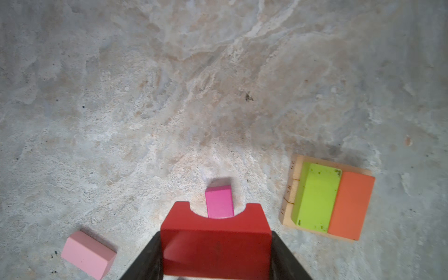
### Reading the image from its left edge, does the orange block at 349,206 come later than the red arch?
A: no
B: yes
B: yes

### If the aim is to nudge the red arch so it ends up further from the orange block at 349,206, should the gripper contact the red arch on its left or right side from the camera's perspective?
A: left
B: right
B: right

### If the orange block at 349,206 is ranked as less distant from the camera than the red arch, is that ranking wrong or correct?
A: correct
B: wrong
B: wrong

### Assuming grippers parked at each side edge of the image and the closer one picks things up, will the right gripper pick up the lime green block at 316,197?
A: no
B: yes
B: yes

